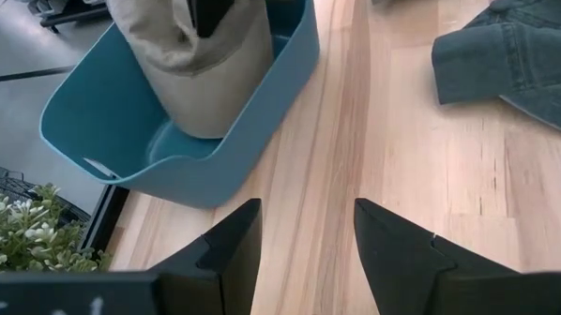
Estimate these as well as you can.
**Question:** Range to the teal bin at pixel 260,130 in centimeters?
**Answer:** 29.0 cm

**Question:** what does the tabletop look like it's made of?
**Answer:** it looks like it's made of wood.

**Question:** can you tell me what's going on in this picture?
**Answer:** a gripper is over a light tabletop with a beige fabric item in a teal bin, a dark fabric item at the upper right and a plant at the lower left.

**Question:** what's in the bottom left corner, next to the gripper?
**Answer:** a leafy plant with small white flowers

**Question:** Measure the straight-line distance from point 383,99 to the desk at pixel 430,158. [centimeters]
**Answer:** 7.7 cm

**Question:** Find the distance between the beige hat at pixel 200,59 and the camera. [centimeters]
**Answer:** 26.9 cm

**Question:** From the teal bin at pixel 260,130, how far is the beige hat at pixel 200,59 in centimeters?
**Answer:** 8.3 cm

